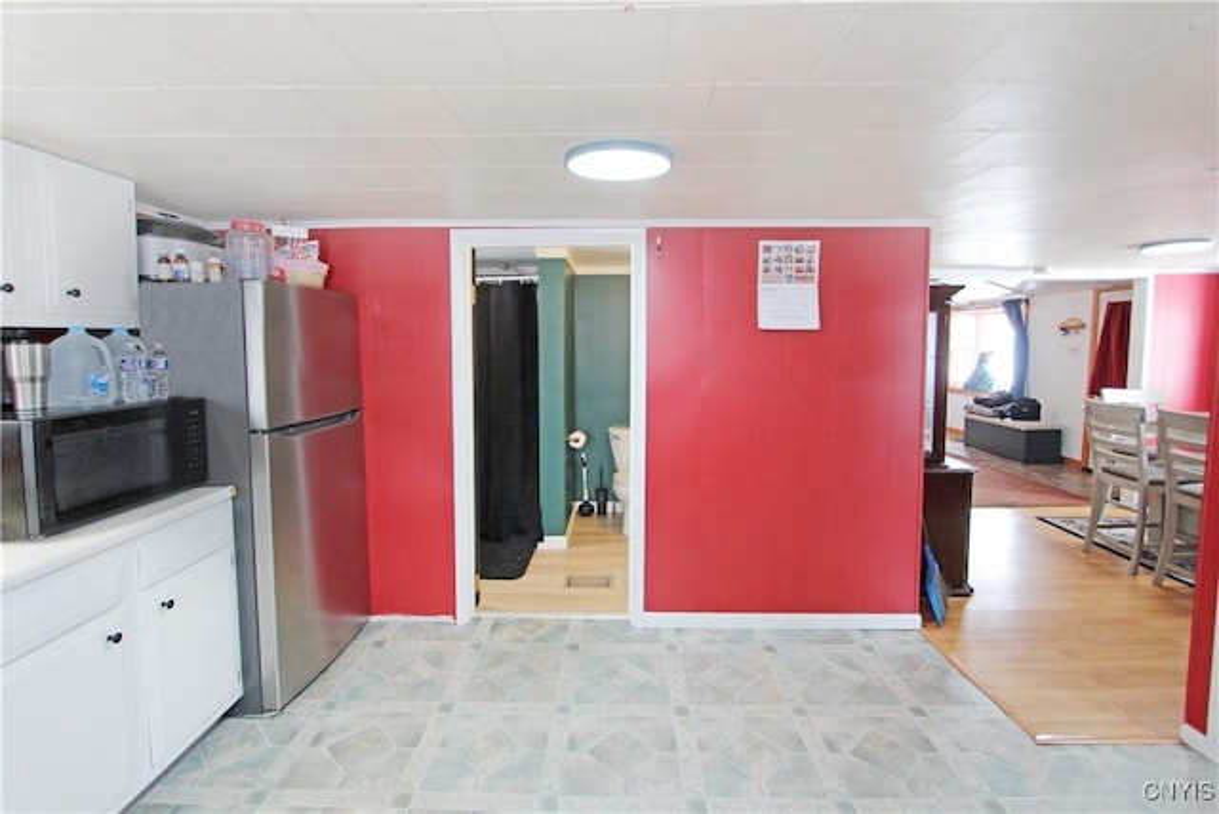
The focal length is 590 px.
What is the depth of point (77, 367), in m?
1.94
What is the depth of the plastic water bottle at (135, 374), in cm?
203.9
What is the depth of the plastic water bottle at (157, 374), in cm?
211.9
